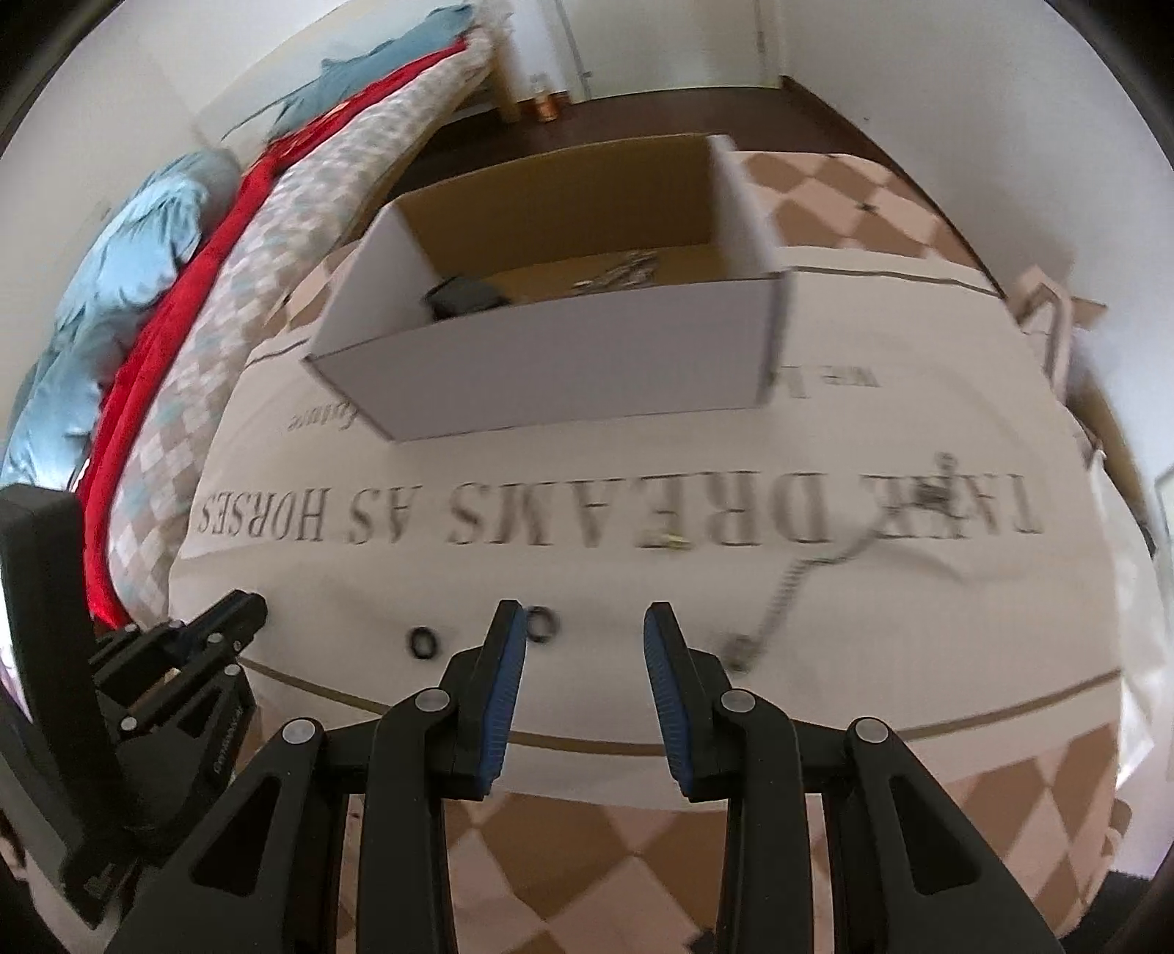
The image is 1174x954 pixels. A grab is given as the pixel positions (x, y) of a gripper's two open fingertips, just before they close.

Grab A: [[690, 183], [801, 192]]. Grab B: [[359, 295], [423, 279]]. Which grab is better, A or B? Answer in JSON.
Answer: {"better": "B", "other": "finger_hits_object"}

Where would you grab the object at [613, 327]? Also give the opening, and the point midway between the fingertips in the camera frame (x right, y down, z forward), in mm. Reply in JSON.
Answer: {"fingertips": [[704, 268], [801, 280]], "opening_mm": 39, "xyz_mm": [67, -88, 153]}

